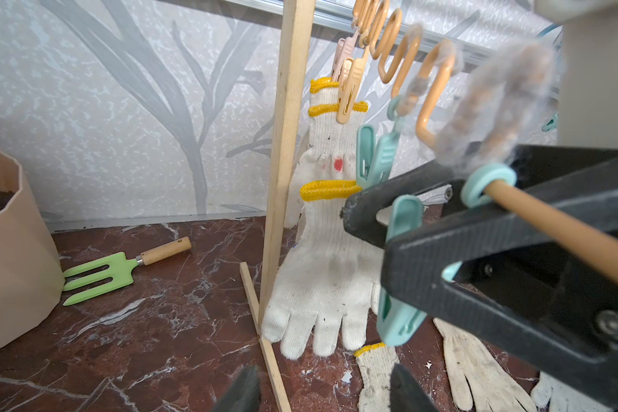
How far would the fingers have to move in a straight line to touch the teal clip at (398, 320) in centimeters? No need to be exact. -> Roughly 3 cm
